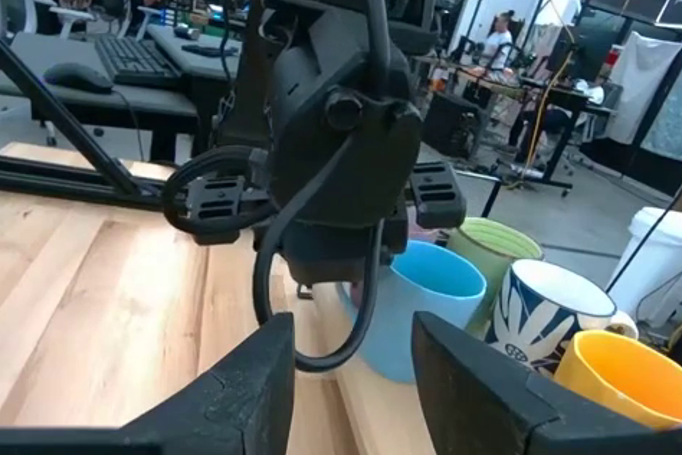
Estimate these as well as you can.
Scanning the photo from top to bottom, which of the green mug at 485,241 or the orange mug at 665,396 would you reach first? the green mug
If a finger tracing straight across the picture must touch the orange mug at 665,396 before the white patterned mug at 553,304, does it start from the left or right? right
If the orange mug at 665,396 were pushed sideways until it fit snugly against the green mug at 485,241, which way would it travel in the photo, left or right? left
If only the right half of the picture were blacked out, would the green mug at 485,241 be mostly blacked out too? yes
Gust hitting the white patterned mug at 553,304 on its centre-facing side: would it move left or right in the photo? right
